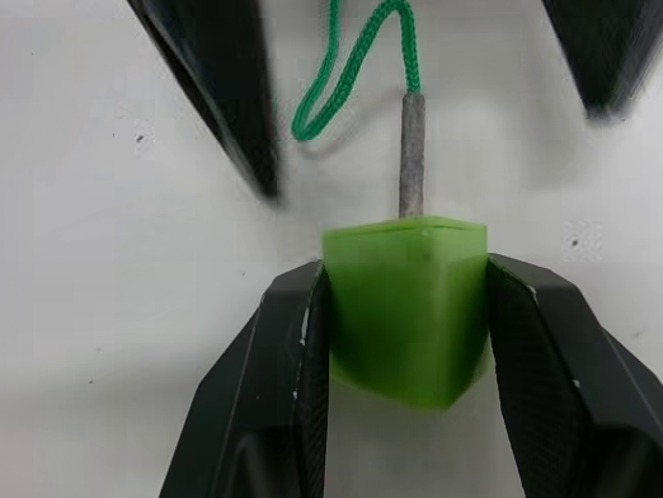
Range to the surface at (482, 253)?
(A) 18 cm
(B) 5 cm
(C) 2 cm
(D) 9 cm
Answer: D
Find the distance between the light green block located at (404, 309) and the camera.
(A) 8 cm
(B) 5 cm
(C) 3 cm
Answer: A
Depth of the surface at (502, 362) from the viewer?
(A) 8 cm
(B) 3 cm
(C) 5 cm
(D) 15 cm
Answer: A
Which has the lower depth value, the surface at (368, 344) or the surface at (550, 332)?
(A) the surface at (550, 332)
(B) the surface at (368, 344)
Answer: A
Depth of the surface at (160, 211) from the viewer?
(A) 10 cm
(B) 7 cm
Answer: A
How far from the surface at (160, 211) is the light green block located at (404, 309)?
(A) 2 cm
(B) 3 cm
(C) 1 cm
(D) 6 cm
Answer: D
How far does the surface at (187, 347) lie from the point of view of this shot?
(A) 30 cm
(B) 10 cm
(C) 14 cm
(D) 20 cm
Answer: B
